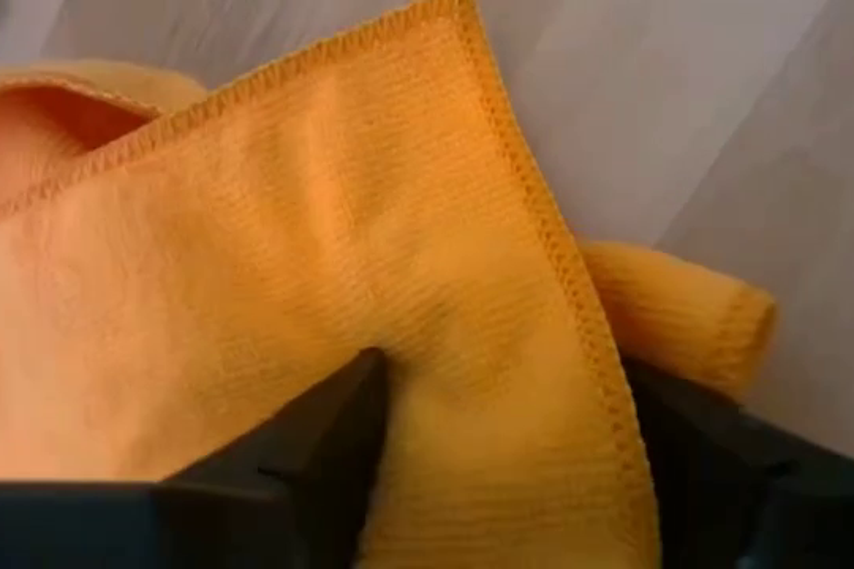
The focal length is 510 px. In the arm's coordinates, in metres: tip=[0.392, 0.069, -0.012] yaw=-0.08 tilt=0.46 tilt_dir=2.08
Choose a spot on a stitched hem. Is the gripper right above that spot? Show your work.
Stitched hem: pixel (568, 282)
Going straight down, the gripper lands at: (486, 378)
Offset right in the picture ≈ 0.018 m
Offset up in the picture ≈ 0.021 m
Picture right, in the arm's axes = (cos(yaw), sin(yaw)) = (cos(-0.08), sin(-0.08)) = (0.997, -0.080)
Picture up, in the arm's axes = (-sin(yaw), cos(yaw)) = (0.080, 0.997)
Move = offset right × picture right + offset up × picture up = 0.018 × (0.997, -0.080) + 0.021 × (0.080, 0.997) = (0.020, 0.019) m
New position = tip + move = (0.392, 0.069) + (0.020, 0.019) = (0.412, 0.088) m
Distance to move = √(0.020² + 0.019²) = 0.028 m
Lined up (within 0.02 m)? 0.028 ≥ 0.02, so no
